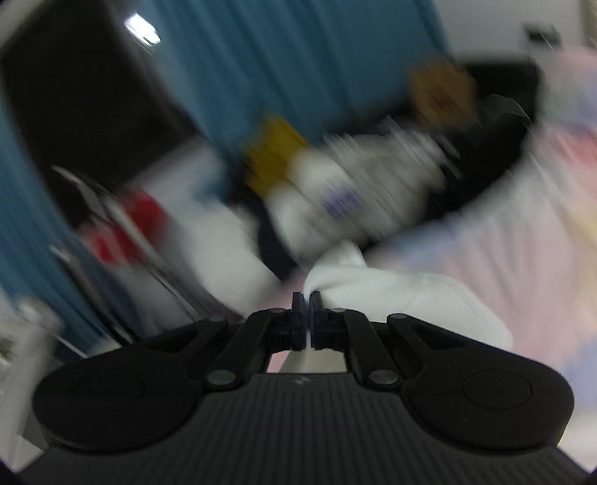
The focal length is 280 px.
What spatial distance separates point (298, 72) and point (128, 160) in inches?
40.19

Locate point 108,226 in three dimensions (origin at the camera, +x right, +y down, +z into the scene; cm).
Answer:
(-86.0, -4.0, 100.2)

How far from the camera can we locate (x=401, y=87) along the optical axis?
133.4 cm

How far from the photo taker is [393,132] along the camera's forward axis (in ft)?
3.924

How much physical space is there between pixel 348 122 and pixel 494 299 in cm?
91.4

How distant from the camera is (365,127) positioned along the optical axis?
107.1 cm

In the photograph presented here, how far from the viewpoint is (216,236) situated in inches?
36.60

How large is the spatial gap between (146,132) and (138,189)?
0.337 meters

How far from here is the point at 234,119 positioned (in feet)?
3.688

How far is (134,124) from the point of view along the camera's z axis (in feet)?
4.043

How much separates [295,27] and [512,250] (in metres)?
1.304

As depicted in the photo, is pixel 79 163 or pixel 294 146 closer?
pixel 294 146

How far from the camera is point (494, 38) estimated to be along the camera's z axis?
908 mm

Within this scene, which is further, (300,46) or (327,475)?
(300,46)

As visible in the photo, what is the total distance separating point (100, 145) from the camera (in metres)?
1.207

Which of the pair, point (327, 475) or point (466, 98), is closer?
point (327, 475)

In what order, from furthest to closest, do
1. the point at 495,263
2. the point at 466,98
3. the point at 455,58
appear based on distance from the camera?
the point at 455,58 → the point at 466,98 → the point at 495,263

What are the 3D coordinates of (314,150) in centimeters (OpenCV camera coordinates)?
(3.4, -28.9, 92.4)

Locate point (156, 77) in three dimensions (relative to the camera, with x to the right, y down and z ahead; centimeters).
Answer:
(-78.8, -84.5, 115.6)

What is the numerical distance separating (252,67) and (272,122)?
35.1cm

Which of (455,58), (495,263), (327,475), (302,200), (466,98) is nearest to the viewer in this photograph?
(327,475)

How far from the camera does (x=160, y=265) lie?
1.101 meters

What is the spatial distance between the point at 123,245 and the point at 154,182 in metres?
0.353
